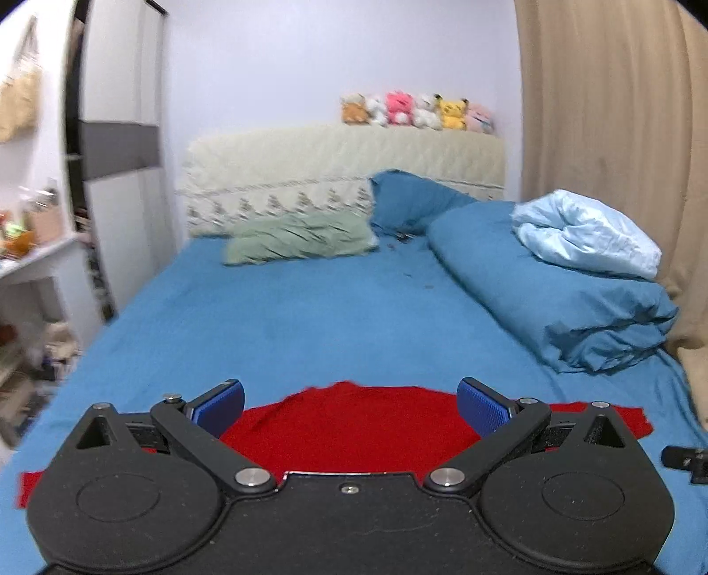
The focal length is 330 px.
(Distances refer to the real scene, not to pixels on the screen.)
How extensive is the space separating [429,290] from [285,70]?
1.347 meters

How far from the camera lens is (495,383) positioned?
1.991ft

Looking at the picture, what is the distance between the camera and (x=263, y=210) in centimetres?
153.8

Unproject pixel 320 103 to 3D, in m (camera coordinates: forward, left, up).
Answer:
(1.436, 0.166, 1.030)

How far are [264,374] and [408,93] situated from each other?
1.563 m

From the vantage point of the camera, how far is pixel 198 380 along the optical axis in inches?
24.87

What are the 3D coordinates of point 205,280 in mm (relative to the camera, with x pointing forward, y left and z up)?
(1090, 530, 88)

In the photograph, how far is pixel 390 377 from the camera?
2.133 feet

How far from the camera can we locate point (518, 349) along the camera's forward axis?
0.681 metres

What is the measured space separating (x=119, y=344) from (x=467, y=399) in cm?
88.6

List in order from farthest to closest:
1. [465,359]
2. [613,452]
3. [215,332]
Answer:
[215,332] > [465,359] > [613,452]

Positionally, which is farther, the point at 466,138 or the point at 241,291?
the point at 466,138

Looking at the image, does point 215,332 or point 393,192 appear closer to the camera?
point 215,332

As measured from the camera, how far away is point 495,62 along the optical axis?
135.2cm

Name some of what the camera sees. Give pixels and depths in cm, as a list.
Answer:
- red sweater (354, 425): 53.7 cm

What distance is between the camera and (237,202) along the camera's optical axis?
1512 millimetres

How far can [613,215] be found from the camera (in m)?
0.582

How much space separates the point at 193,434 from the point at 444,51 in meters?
1.982
